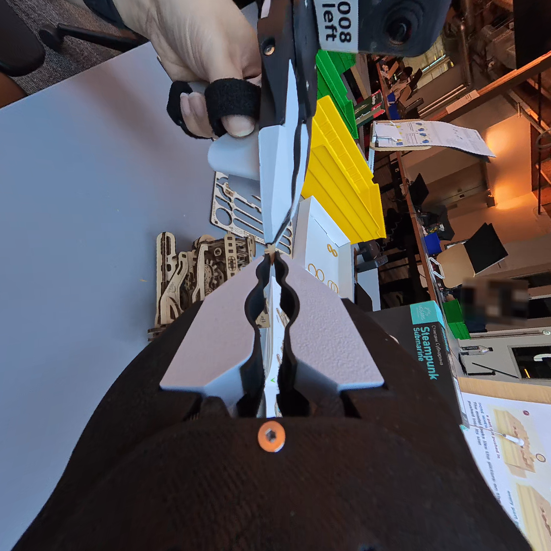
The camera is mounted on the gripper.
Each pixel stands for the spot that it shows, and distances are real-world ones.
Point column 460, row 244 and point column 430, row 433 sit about 237.0 cm from each other.
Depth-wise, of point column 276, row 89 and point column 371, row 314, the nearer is point column 276, row 89.
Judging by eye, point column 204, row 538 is 3.8 cm from the camera.
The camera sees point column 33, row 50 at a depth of 27.0 cm.
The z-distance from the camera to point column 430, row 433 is 5.4 cm.
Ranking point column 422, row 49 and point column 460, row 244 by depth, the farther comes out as point column 460, row 244.
